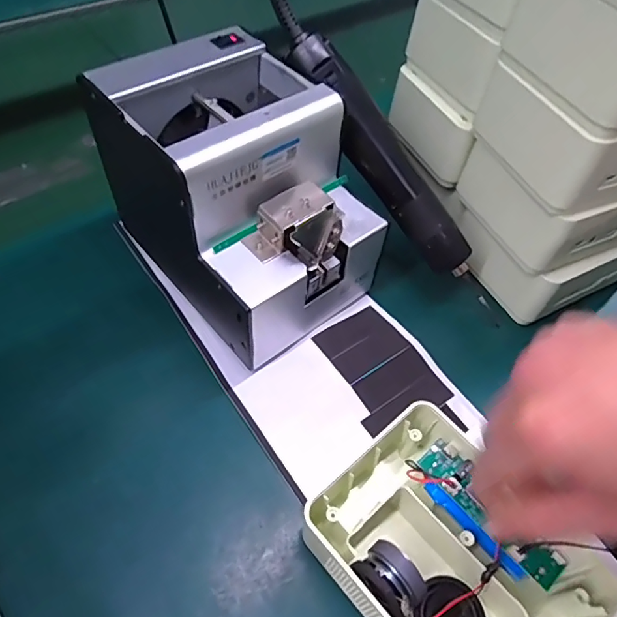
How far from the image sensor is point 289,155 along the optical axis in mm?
312

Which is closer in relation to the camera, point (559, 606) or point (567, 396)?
point (567, 396)

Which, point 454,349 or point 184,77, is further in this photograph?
point 454,349

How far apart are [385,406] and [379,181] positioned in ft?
0.55

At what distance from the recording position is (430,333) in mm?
408

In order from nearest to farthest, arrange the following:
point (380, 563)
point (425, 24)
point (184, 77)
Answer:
point (380, 563) → point (184, 77) → point (425, 24)

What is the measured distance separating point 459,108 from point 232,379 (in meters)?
0.27

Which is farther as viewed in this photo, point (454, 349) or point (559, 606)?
point (454, 349)

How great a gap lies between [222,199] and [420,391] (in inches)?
7.67

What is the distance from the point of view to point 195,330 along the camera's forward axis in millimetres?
373

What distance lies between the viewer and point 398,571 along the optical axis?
0.25m

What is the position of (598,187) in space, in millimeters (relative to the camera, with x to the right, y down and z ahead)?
(181, -76, 305)

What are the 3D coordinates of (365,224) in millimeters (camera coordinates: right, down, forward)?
(40, -59, 346)

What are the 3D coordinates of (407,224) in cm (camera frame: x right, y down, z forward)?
(7.6, -6.5, 37.4)

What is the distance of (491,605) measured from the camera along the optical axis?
0.909 ft

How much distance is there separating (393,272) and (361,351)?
3.09 inches

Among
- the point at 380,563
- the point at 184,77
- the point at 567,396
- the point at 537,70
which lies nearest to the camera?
the point at 567,396

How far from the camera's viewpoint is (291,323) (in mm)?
374

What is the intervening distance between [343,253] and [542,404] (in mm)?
175

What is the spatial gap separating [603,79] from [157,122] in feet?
0.87

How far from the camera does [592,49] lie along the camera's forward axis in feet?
0.86

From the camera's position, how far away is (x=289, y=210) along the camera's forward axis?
310mm

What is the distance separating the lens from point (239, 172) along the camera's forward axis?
29.3cm
